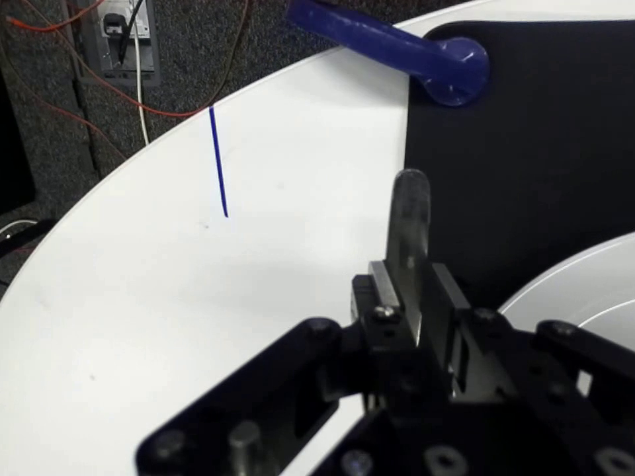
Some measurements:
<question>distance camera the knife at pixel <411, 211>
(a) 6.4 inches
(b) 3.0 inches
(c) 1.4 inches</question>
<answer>a</answer>
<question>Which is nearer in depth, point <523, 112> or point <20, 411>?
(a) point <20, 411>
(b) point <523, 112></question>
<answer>b</answer>
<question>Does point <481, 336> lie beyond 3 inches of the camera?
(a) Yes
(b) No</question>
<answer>a</answer>
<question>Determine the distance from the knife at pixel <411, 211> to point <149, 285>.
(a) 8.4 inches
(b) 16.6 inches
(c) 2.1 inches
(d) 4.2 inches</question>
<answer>a</answer>
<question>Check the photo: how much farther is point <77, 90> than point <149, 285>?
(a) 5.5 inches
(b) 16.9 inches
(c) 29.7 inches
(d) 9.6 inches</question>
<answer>c</answer>
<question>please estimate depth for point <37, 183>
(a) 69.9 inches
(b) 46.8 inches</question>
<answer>b</answer>
